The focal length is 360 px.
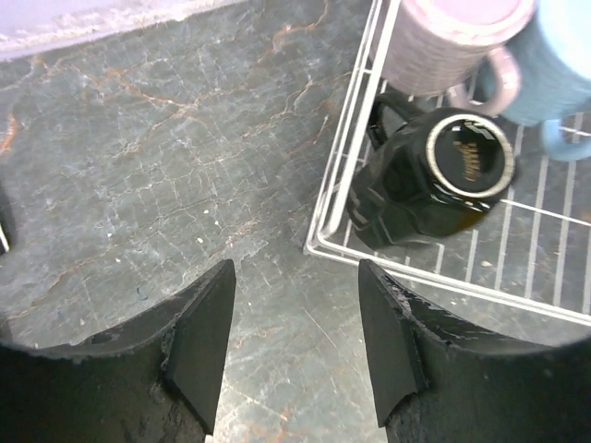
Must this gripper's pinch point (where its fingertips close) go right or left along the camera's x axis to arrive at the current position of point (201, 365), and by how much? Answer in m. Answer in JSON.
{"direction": "left", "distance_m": 0.025}

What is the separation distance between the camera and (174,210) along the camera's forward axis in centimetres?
32.6

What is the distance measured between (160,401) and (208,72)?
13.49 inches

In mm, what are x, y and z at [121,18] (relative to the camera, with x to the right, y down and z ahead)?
(-173, -194, 343)

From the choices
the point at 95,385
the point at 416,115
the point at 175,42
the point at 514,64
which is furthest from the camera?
the point at 175,42

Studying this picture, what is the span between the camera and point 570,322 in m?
0.34

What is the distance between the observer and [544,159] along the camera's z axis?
36.8cm

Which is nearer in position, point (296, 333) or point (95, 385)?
point (95, 385)

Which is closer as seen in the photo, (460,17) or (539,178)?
(460,17)

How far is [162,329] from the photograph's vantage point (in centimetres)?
8.1

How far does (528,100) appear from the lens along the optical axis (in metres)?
0.28

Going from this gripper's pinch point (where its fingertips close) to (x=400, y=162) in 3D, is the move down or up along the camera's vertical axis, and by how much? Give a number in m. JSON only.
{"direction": "up", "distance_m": 0.051}

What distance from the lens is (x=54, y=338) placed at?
0.30m

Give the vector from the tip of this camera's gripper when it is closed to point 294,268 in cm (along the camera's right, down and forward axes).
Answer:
(-0.4, 2.3, 17.7)

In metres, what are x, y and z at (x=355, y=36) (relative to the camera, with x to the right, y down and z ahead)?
(0.056, -0.193, 0.375)

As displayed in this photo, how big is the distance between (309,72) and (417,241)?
0.724 ft

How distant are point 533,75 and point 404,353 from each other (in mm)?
271

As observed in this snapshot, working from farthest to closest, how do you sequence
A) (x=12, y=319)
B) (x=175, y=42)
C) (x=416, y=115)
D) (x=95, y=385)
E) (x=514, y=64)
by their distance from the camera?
(x=175, y=42)
(x=12, y=319)
(x=514, y=64)
(x=416, y=115)
(x=95, y=385)

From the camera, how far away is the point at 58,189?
0.32 metres

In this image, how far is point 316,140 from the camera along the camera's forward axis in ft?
1.15

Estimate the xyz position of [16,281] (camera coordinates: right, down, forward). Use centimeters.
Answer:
(-24.3, 5.2, 30.3)

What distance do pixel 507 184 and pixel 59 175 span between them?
1.160 feet

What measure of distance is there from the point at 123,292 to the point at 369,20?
358 millimetres

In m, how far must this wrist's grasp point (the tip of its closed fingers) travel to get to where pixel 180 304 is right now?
0.06

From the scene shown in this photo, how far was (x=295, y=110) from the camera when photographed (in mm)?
354

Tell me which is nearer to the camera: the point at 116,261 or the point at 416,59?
the point at 416,59

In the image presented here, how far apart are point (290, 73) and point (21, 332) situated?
334 millimetres
